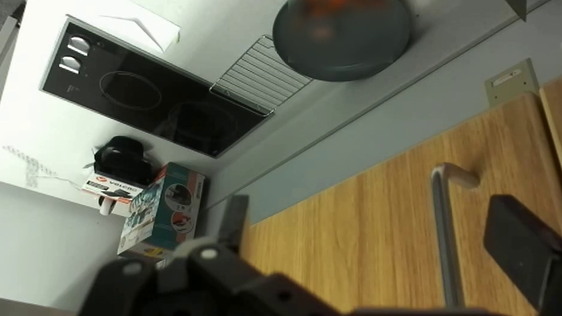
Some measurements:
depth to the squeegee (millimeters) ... not in frame
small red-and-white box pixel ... column 110, row 184
